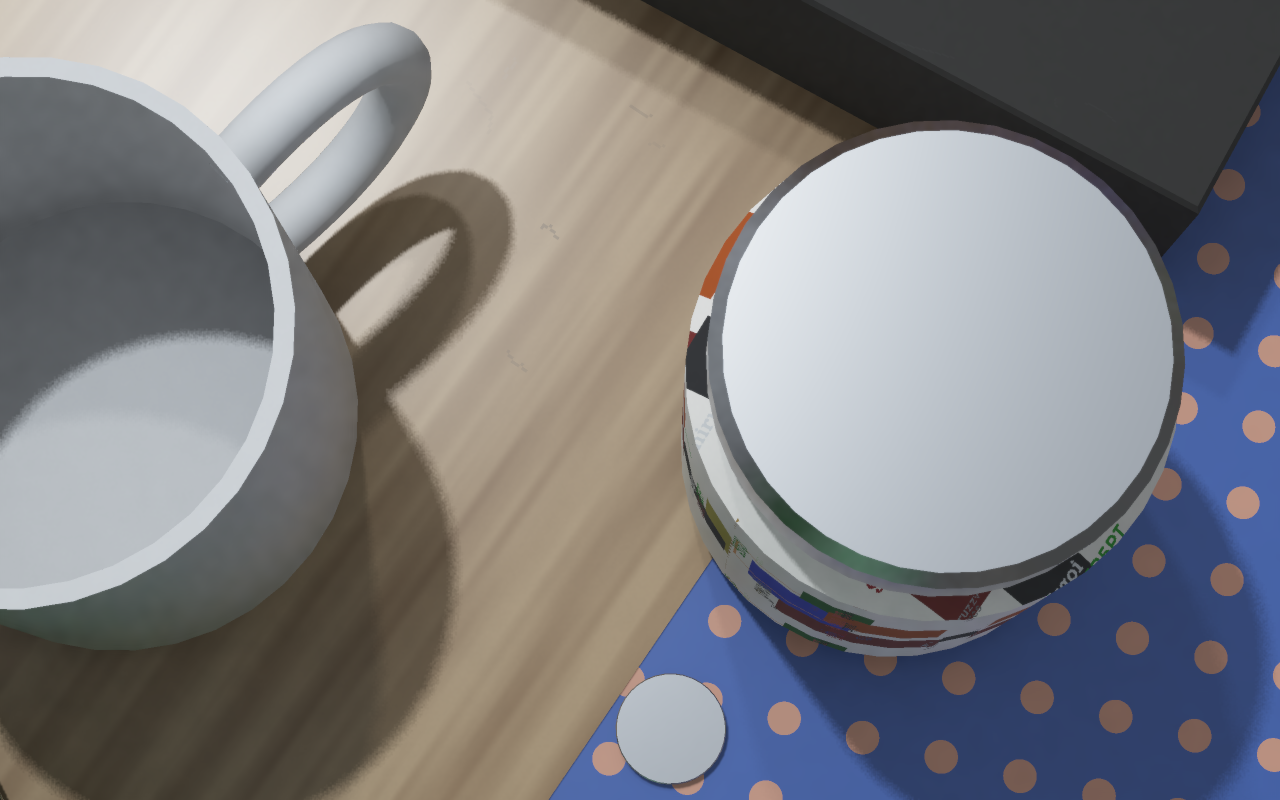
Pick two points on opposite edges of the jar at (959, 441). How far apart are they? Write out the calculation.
Real size ≈ 7.1 cm
Edge pixels: (791, 174), (1053, 591)
Size in pixels = √((1053 − 791)² + (591 − 174)²) = 492 px
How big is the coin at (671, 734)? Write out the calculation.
Real size ≈ 1.9 cm
Edge pixels: (671, 673), (671, 784)
Size in pixels = 784 − 673 = 111 px
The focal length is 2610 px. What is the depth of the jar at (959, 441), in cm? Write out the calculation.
Distance from the camera = focal length × real size / size in pixels = 2610 × 7.1 / 492 = 37.7 cm
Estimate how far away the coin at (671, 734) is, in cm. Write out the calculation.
Distance from the camera = focal length × real size / size in pixels = 2610 × 1.9 / 111 = 44.7 cm
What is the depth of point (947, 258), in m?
0.361
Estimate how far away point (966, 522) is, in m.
0.355
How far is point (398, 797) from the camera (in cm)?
44.8
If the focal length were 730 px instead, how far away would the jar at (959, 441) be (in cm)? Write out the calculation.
Distance from the camera = focal length × real size / size in pixels = 730 × 7.1 / 492 = 10.5 cm
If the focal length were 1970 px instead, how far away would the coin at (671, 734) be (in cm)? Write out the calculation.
Distance from the camera = focal length × real size / size in pixels = 1970 × 1.9 / 111 = 33.7 cm
